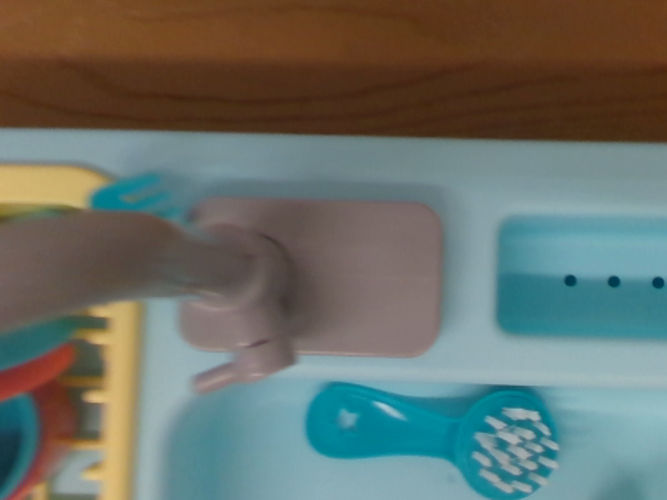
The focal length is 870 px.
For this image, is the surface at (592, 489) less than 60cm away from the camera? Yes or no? yes
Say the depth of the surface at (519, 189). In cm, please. 28.3cm
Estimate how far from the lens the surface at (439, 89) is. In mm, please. 386mm
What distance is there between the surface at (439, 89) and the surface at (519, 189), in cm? 11.6cm
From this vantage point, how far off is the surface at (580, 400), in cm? 33.3cm
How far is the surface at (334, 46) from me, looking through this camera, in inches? 15.4in
